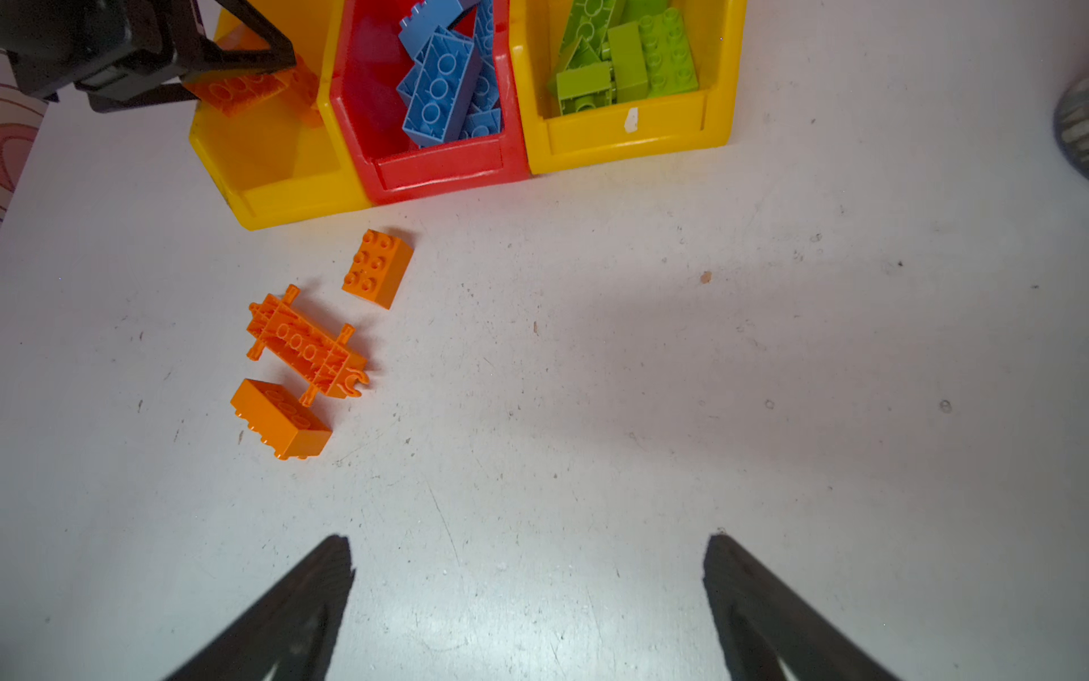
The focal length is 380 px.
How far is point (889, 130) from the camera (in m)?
0.226
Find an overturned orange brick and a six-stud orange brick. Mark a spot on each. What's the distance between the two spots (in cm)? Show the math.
Overturned orange brick: at (279, 419), depth ≈ 25.4 cm
Six-stud orange brick: at (378, 268), depth ≈ 27.5 cm
Offset across the image ≈ 11.3 cm
Depth offset = 27.5 - 25.4 = 2.1 cm
Total distance = √(offset across the image² + depth offset²) = √(11.3² + 2.1²) = 11.5 cm
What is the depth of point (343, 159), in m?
0.265
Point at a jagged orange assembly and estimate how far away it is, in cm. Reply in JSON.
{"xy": [307, 345], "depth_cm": 27.2}
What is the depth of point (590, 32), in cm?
27.3
